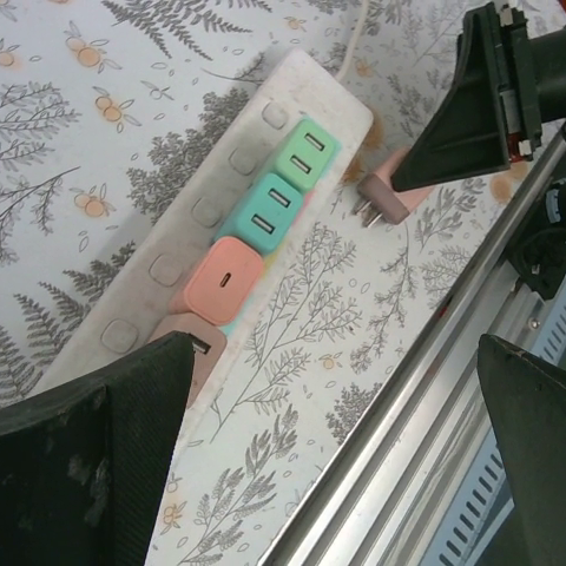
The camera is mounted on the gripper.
Pick the dusty pink plug near (387, 205) as your reference: is the teal plug near (261, 217) to the left or to the right in the frame?

left

Moving the teal plug near (261, 217) so it sits at the dusty pink plug near (387, 205): farther from the camera, or closer to the camera?

farther

